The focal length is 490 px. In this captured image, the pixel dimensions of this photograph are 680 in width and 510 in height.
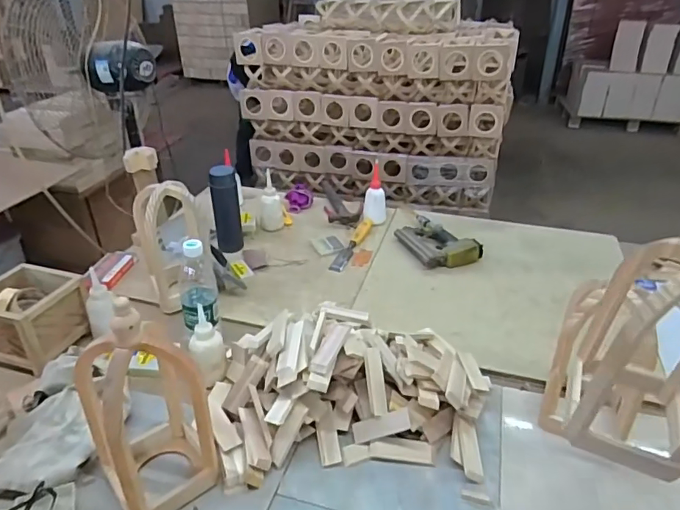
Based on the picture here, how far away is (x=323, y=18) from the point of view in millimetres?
2193

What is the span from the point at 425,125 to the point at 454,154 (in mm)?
178

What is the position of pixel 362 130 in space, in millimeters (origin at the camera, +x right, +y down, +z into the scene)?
(100, -549, 2125)

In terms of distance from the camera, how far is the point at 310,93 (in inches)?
83.10

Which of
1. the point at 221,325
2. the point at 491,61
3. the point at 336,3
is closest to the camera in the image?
the point at 221,325

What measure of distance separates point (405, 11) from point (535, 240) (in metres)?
1.304

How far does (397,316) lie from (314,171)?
1.390 m

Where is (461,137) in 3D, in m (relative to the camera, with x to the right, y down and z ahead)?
(0.517, -0.497, 2.034)

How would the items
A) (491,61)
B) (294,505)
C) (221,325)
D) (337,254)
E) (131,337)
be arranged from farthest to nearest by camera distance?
(491,61) > (337,254) > (221,325) > (294,505) > (131,337)

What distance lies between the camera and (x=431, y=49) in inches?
74.20

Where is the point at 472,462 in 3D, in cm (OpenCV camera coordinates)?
(19.5, 30.4, 71.3)

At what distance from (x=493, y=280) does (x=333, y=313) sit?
1.607ft

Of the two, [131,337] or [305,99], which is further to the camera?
[305,99]

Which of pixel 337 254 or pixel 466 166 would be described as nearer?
pixel 337 254

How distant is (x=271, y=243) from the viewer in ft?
4.103

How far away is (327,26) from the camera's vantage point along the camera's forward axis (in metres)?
2.151

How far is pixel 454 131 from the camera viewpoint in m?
2.021

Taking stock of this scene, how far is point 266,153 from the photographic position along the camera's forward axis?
228.4 centimetres

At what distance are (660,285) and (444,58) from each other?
1.642 metres

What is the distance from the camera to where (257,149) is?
90.23 inches

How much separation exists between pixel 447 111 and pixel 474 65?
0.224 meters

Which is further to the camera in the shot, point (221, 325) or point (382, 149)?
point (382, 149)

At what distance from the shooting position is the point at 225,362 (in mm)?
876
